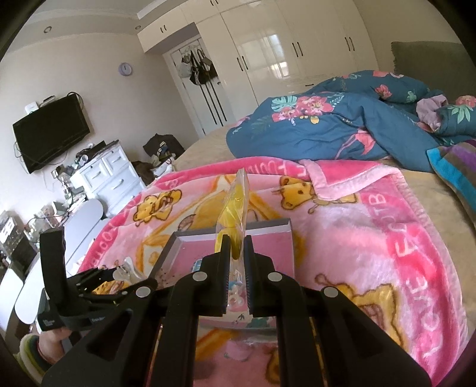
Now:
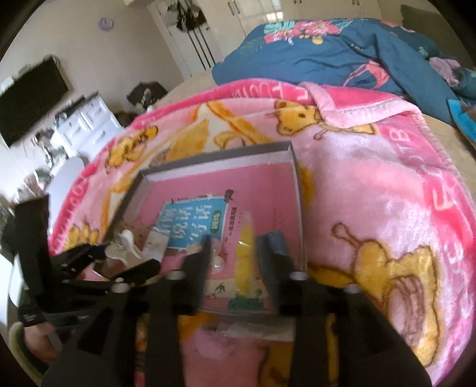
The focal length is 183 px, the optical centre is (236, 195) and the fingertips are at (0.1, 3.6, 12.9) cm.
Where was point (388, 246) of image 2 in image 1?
[355, 286]
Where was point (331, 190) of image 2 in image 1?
[316, 251]
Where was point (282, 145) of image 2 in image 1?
[284, 221]
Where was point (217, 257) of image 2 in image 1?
[238, 297]
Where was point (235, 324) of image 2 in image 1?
[250, 338]
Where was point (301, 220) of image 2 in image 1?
[294, 273]
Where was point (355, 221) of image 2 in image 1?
[332, 271]
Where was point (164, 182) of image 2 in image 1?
[194, 243]
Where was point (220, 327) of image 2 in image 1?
[242, 339]
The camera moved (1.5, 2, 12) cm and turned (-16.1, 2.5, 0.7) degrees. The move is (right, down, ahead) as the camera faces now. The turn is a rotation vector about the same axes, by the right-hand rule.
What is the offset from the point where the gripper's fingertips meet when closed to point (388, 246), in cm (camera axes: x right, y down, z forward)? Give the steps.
Match in image 1: (355, 286)
Lens distortion: too large to triangulate
Depth ≈ 14.3 cm
Right of the camera ≈ 16.7 cm
Down from the camera ≈ 5.5 cm
Offset = (right, down, depth) - fingertips = (16.7, 5.5, 14.3) - (0.1, 3.6, 12.9) = (16.6, 1.9, 1.4) cm
If I closed now, would that point be between the fingertips? no
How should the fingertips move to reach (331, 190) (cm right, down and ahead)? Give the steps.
Match in image 1: (316, 251)
Lens distortion: large, but it has little effect on this depth
Without the rotation = (316, 251) rotated by (16.1, -2.5, -0.7) degrees = (304, 197)
Parallax in x = 304 - 331 = -27 px
Pixels from centre = 304 - 236 = 68 px
Depth = (focal length × move right - pixels from centre × move ahead) / parallax = (183 × 1.5 - 68 × 12) / (-27) = (274.5 - 816) / (-27) = -541.5 / (-27) = 20.1 cm
Right of the camera ≈ 11.5 cm
Down from the camera ≈ -0.6 cm
Offset = (right, down, depth) - fingertips = (11.5, -0.6, 20.1) - (0.1, 3.6, 12.9) = (11.4, -4.2, 7.2) cm
If I closed now, would that point be between the fingertips? no
